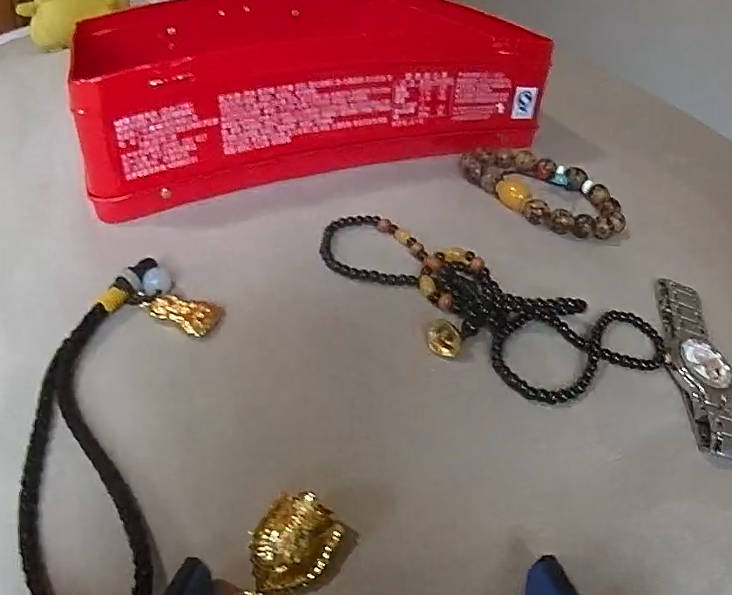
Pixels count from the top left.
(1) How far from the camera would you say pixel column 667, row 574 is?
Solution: 109 millimeters.
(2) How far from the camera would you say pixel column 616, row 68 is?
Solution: 1101 millimeters.
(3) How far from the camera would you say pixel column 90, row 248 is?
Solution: 199 millimeters.
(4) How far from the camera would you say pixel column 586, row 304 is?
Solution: 177 millimeters.
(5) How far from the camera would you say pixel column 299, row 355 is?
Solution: 159 millimeters.
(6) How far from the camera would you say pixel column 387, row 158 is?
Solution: 262 millimeters.
